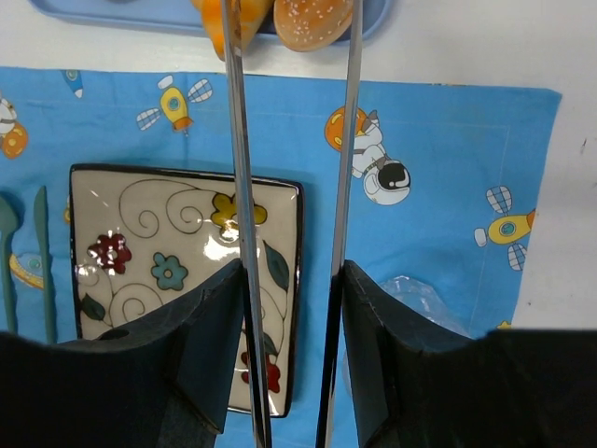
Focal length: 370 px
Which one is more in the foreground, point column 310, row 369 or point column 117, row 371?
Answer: point column 117, row 371
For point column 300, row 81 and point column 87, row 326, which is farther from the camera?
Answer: point column 87, row 326
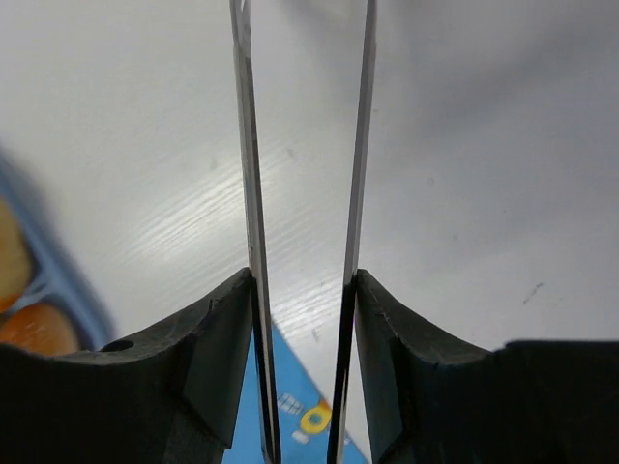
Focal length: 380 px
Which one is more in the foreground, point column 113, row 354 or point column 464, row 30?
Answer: point column 113, row 354
